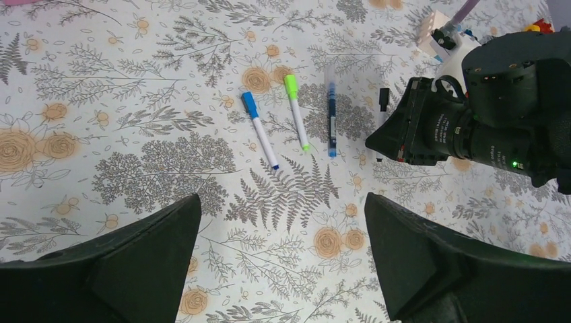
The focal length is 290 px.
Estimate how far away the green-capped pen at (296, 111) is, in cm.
39.8
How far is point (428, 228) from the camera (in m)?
0.094
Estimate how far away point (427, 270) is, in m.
0.083
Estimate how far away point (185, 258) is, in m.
0.128
